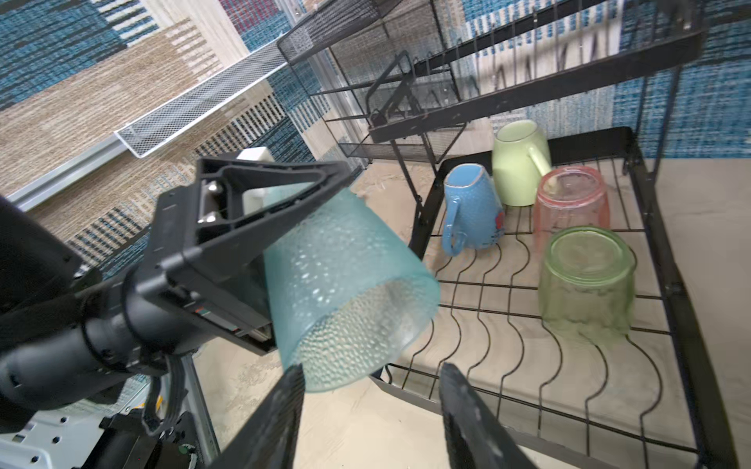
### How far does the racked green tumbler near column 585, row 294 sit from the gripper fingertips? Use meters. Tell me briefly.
Around 0.241 m, I'd say.

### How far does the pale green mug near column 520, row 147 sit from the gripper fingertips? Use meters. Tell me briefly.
Around 0.388 m, I'd say.

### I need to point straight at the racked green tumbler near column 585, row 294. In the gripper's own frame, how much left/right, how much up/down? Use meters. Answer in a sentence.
The gripper should go 0.193 m right and 0.066 m down.

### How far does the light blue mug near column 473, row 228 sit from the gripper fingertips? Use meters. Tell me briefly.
Around 0.334 m, I'd say.

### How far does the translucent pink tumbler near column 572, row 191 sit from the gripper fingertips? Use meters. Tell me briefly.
Around 0.318 m, I'd say.

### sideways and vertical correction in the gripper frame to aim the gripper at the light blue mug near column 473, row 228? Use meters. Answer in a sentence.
To line the gripper up with the light blue mug near column 473, row 228 in its own frame, it should move 0.148 m right and 0.082 m down.

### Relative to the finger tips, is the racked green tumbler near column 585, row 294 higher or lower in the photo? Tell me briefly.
In the photo, the racked green tumbler near column 585, row 294 appears higher than the finger tips.

